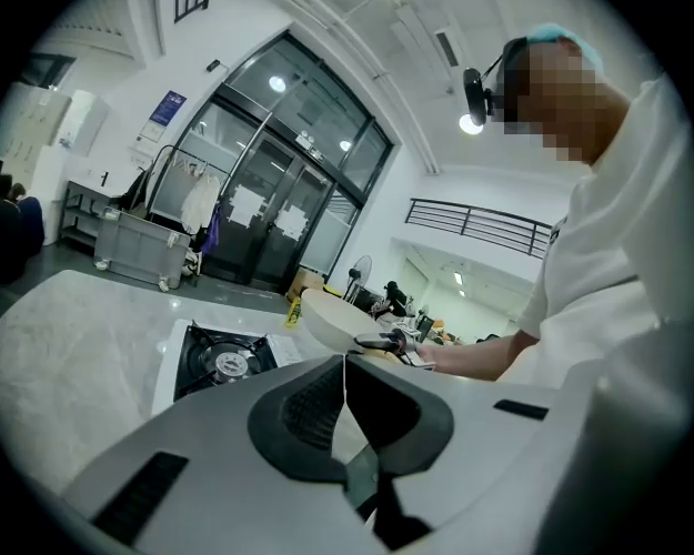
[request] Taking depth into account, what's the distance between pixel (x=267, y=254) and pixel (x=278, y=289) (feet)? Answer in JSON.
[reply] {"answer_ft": 2.4}
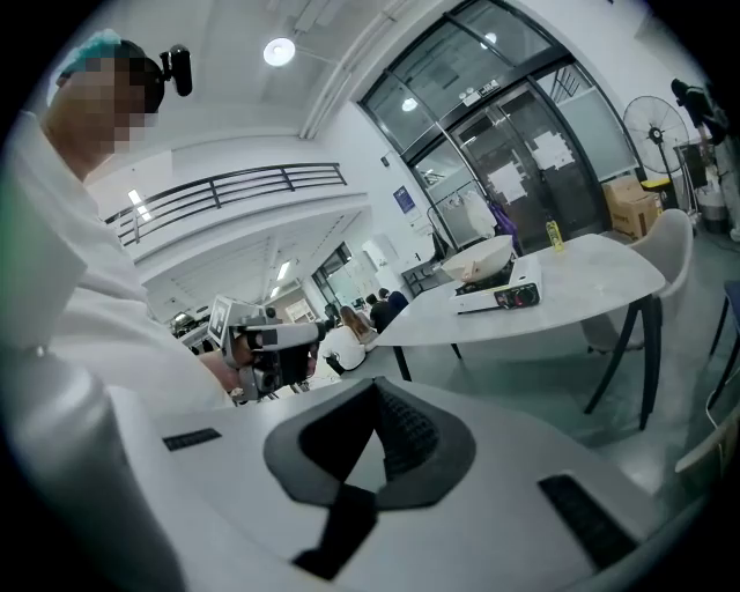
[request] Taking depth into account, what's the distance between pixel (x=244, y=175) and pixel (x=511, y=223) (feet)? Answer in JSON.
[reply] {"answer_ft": 14.1}
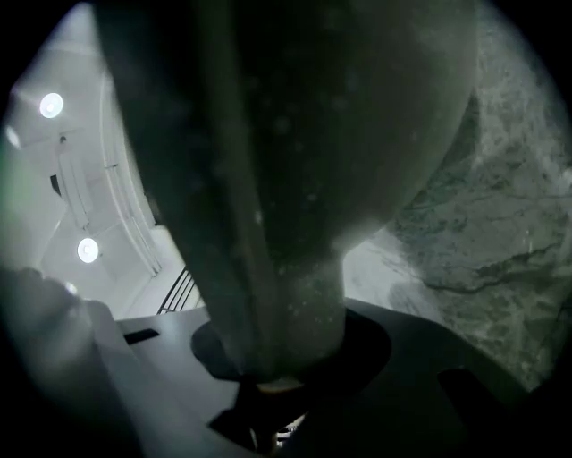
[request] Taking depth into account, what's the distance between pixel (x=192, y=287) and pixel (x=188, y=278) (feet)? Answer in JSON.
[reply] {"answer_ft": 1.3}
